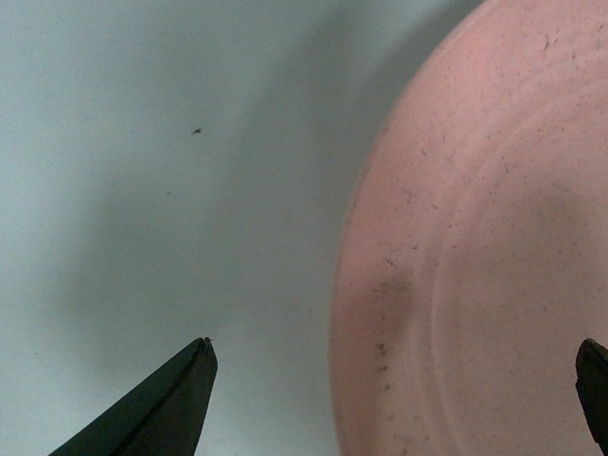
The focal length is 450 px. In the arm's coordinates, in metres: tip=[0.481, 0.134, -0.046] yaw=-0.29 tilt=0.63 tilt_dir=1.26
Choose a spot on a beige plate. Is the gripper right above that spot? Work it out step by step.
Beige plate: pixel (526, 219)
Going straight down, the gripper lands at: (374, 333)
Gap right in the picture ≈ 0.047 m
Gap up in the picture ≈ 0.035 m
Picture right, in the arm's axes = (cos(yaw), sin(yaw)) = (cos(-0.29), sin(-0.29)) = (0.958, -0.286)
Picture up, in the arm's axes = (-sin(yaw), cos(yaw)) = (0.286, 0.958)
Move = gap right * picture right + gap up * picture up = 0.047 * (0.958, -0.286) + 0.035 * (0.286, 0.958) = (0.055, 0.020) m
Goal = tip + move = (0.481, 0.134) + (0.055, 0.020) = (0.536, 0.154) m
Length of the move = sqrt(0.055^2 + 0.020^2) = 0.059 m
Lined up (within 0.02 m)? 0.059 >= 0.02, so no
